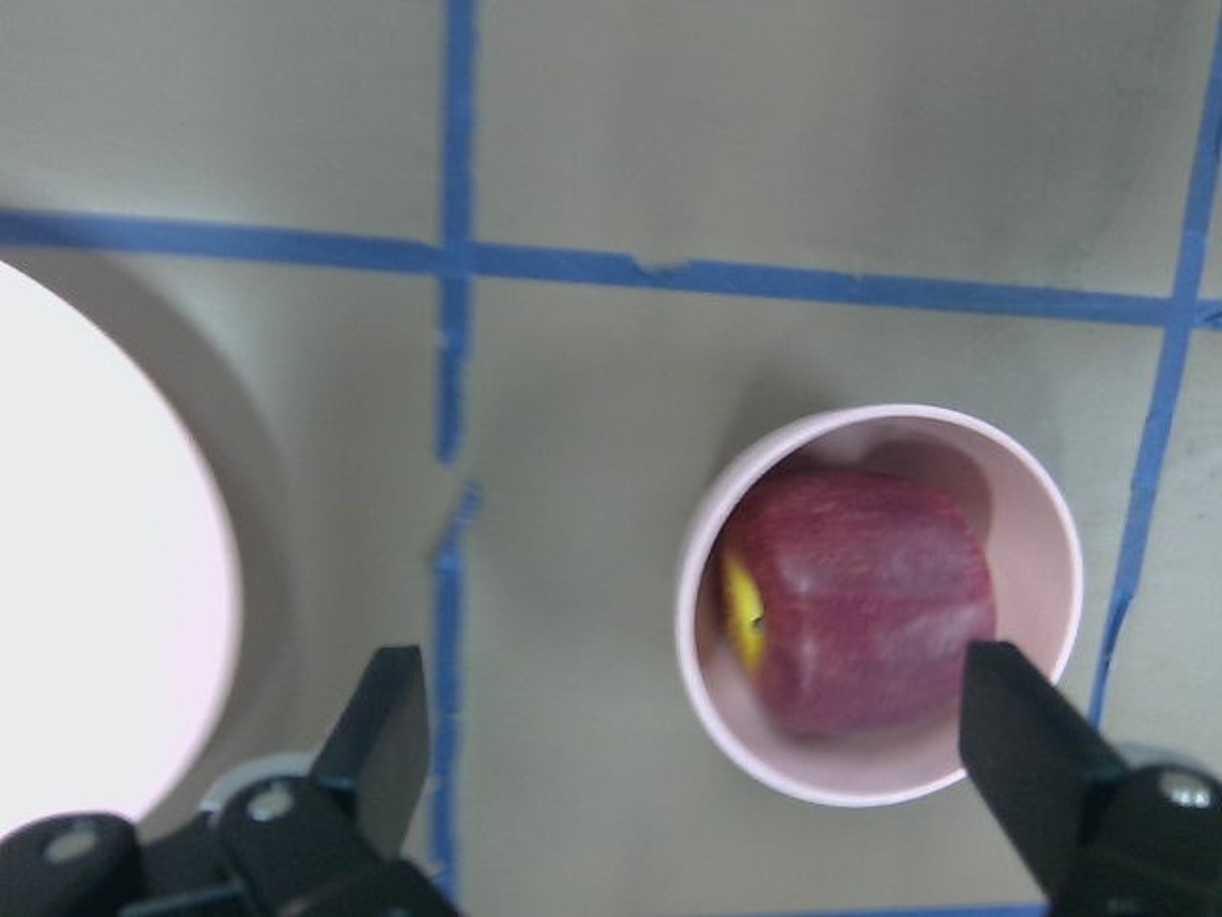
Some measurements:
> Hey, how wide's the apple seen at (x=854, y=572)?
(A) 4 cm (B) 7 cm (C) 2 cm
B
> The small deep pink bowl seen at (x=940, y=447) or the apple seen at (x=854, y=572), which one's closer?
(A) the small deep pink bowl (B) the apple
B
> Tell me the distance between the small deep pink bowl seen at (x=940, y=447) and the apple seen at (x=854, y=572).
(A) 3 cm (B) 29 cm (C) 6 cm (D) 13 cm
C
